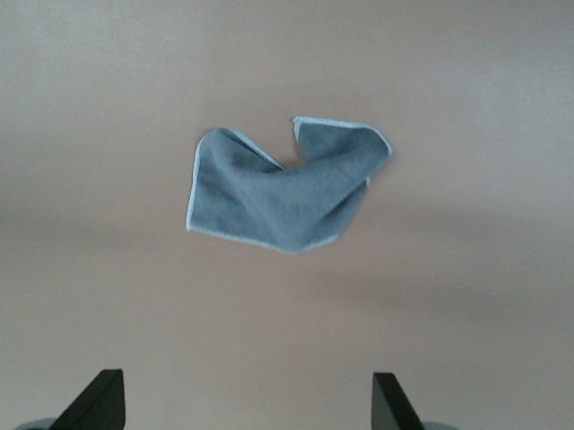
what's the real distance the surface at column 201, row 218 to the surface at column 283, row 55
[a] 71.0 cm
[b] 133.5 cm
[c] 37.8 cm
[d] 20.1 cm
d
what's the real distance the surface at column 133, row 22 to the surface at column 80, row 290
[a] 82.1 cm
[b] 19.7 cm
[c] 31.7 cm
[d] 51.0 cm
c
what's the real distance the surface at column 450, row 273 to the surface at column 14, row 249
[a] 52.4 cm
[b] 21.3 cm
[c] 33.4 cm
a
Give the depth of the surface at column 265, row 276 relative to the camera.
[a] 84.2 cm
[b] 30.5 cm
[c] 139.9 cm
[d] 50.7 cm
d
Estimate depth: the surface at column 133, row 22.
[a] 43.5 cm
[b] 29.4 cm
a
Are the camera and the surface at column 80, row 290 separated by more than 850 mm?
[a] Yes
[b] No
b
